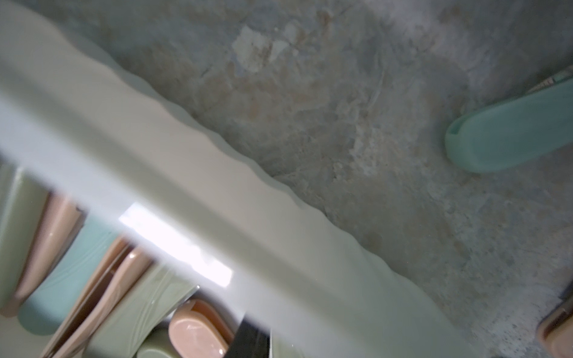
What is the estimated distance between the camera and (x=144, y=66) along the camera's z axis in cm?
8.1

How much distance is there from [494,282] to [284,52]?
0.450 ft

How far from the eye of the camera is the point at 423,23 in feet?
0.236

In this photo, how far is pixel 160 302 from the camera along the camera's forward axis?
0.101 metres

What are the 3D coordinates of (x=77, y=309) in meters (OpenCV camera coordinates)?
(-0.097, 0.057, 0.098)

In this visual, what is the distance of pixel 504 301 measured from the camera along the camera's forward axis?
0.325ft

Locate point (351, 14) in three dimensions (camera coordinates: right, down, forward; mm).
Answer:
(23, -55, 73)

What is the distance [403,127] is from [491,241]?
6.6 centimetres

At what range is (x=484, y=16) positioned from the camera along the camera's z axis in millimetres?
70

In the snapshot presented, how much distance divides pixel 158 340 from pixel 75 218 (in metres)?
0.069

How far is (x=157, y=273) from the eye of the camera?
98mm

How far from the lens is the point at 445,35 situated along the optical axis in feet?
0.238

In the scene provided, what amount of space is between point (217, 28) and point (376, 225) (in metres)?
0.099

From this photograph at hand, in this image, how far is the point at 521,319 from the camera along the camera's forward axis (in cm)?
10.1

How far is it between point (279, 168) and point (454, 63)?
0.250 feet

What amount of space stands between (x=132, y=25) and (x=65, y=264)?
0.325 ft

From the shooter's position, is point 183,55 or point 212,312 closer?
point 183,55

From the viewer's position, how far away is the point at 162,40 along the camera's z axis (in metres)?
0.078

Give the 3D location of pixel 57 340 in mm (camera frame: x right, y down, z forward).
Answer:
(-111, 73, 102)

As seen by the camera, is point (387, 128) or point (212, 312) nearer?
point (387, 128)

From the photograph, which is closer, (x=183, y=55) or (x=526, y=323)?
(x=183, y=55)
